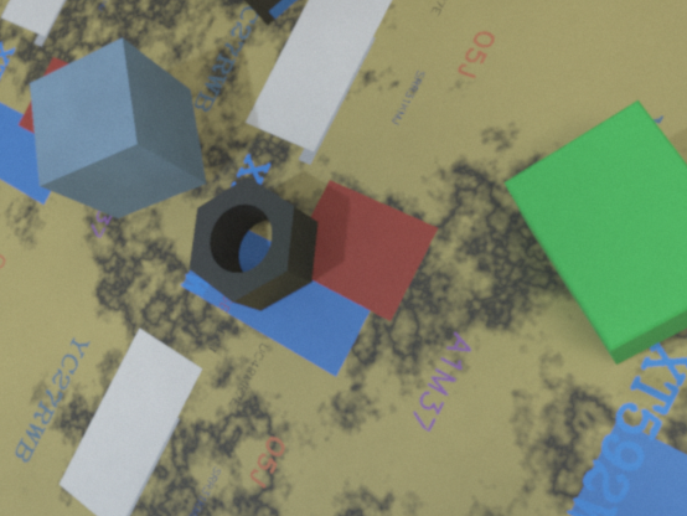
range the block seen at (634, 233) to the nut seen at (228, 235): 14.1 cm.
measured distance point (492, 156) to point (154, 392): 15.0 cm.
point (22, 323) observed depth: 30.3 cm.
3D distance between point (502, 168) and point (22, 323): 20.6 cm.
